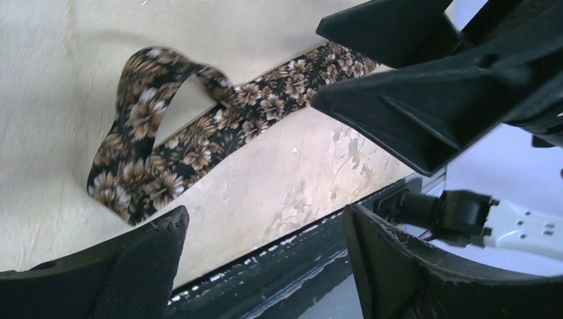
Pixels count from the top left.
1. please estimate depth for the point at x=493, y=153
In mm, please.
667 mm
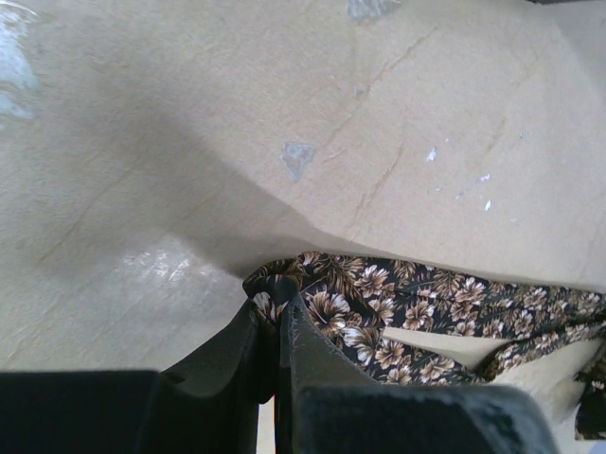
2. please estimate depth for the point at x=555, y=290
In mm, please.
361 mm
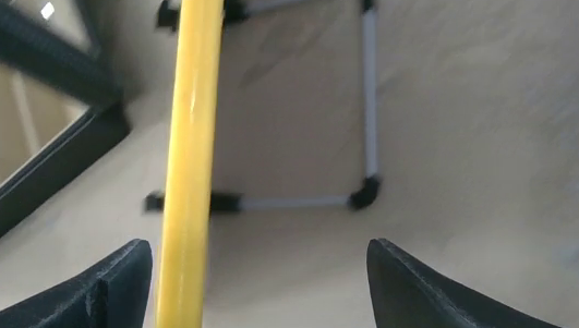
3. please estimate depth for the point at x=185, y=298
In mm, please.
93 mm
